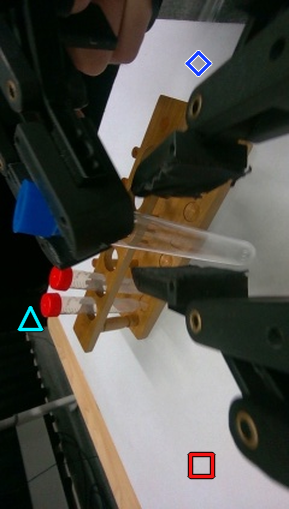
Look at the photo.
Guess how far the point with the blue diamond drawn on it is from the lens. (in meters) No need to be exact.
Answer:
0.27 meters
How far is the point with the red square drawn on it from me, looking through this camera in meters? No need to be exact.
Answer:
0.26 meters
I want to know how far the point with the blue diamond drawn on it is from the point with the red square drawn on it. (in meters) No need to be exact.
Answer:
0.41 meters
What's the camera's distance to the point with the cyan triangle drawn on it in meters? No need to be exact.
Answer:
1.42 meters
